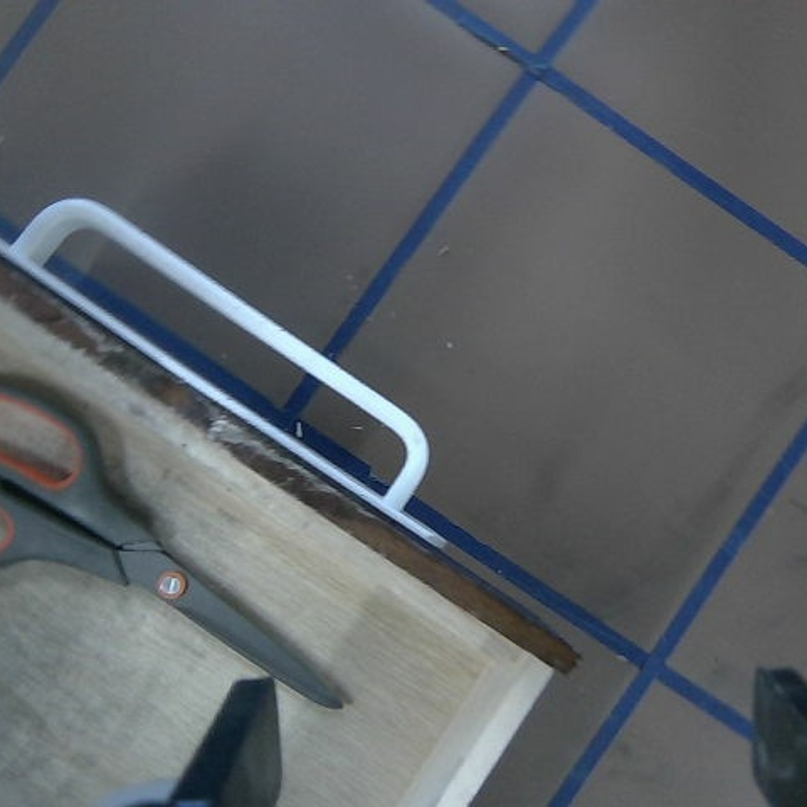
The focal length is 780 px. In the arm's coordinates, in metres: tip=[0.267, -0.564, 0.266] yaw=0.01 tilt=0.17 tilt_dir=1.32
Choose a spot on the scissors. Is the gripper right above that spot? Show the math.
Scissors: at (36, 500)
Where the gripper would land: (480, 606)
Gap right in the picture ≈ -0.167 m
Gap up in the picture ≈ 0.033 m
Picture right, in the arm's axes = (cos(yaw), sin(yaw)) = (cos(0.01), sin(0.01)) = (1.000, 0.010)
Picture up, in the arm's axes = (-sin(yaw), cos(yaw)) = (-0.010, 1.000)
Move = gap right * picture right + gap up * picture up = -0.167 * (1.000, 0.010) + 0.033 * (-0.010, 1.000) = (-0.167, 0.031) m
New position = tip + move = (0.267, -0.564) + (-0.167, 0.031) = (0.100, -0.533) m
Length of the move = sqrt((-0.167)^2 + 0.031^2) = 0.170 m
Lined up (within 0.02 m)? 0.170 >= 0.02, so no
